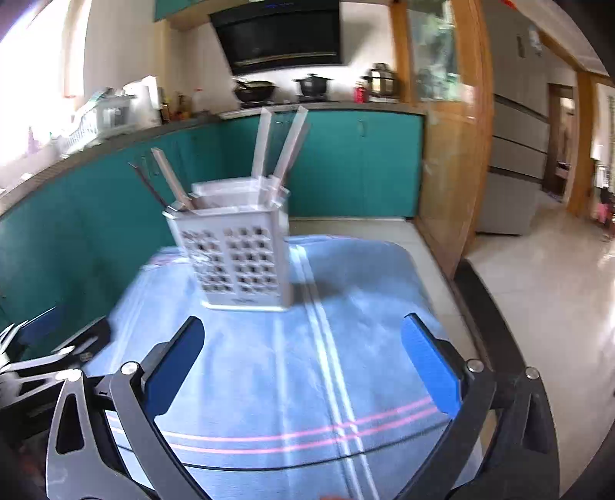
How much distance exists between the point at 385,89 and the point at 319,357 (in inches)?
69.81

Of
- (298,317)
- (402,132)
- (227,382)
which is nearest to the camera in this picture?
(227,382)

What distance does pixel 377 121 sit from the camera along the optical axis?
1209 mm

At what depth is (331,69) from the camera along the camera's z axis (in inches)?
56.58

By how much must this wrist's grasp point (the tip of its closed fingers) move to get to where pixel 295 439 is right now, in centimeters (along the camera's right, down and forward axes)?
(-1.0, 14.9, 4.9)

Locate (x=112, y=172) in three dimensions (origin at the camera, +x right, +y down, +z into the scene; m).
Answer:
(-0.627, -0.255, 0.556)

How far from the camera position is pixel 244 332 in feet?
0.978

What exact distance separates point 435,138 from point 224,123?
1276 millimetres

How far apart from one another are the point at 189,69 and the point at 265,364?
2.260 metres

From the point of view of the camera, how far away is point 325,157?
137.1 cm

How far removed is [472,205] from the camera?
31.36 inches

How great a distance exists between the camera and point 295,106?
120.1 cm

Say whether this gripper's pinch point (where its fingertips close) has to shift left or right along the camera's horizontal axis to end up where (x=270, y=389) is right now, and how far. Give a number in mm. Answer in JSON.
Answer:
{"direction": "left", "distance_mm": 38}

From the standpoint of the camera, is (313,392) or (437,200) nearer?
(313,392)

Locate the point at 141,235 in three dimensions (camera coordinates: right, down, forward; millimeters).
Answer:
(-604, -56, 732)

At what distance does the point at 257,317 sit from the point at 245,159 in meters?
1.327

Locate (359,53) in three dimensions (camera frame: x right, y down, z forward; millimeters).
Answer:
(432, -1538, 1336)

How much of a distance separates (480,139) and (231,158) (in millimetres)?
1398

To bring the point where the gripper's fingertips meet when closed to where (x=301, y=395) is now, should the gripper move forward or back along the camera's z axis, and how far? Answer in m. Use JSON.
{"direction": "forward", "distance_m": 0.091}

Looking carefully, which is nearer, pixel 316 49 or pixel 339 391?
pixel 339 391

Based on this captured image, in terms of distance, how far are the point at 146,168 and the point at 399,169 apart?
4.536 feet

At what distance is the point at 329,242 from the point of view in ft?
1.445

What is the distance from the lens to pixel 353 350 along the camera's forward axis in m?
0.262

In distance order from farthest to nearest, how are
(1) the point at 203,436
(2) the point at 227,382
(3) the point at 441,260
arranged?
(3) the point at 441,260
(2) the point at 227,382
(1) the point at 203,436

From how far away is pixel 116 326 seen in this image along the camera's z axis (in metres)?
0.294

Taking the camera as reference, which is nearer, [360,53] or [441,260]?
[441,260]

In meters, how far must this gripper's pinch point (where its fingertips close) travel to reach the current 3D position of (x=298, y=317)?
0.193
